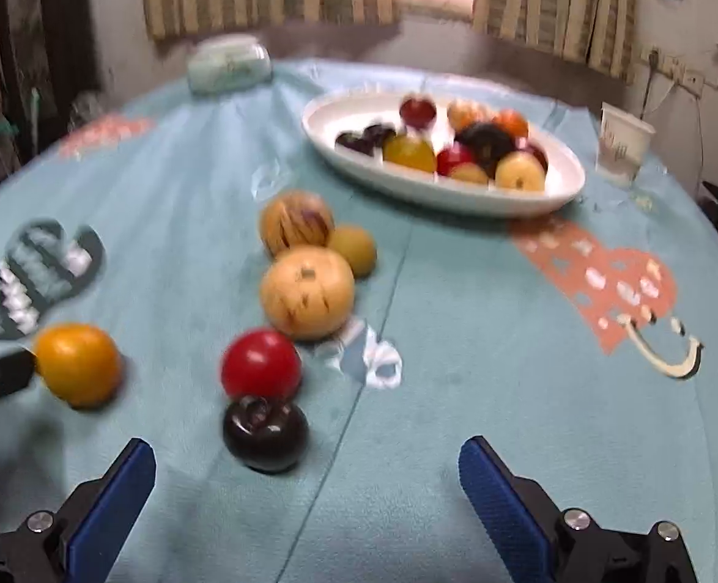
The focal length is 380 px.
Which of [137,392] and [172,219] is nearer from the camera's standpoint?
[137,392]

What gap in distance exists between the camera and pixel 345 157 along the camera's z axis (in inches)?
9.64

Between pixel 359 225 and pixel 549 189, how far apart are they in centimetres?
18.5

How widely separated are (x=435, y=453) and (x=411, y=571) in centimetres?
4.8

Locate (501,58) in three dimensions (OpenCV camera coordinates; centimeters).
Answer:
(43.9, -69.4, 89.9)

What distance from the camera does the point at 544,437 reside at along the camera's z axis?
142 millimetres

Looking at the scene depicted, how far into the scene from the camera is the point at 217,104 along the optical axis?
460mm

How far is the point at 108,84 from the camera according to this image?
1190 millimetres

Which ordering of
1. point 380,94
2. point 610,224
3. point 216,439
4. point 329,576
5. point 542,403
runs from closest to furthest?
point 329,576 → point 216,439 → point 542,403 → point 610,224 → point 380,94

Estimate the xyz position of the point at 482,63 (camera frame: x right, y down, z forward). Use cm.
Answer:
(38.6, -68.4, 93.0)

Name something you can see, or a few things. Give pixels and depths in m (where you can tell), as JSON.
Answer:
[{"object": "red fruit", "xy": [260, 365], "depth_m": 0.136}, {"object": "dark plum", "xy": [266, 435], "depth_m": 0.114}, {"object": "white oval dish", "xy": [332, 139]}]

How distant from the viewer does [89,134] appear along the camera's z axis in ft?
1.34

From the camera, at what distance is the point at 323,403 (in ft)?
0.50

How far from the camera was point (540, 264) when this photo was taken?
0.23 metres

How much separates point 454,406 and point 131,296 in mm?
182

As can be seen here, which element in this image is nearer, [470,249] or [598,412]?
[598,412]

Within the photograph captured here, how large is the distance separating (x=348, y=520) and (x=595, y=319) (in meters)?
0.18

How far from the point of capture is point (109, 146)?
0.37 meters
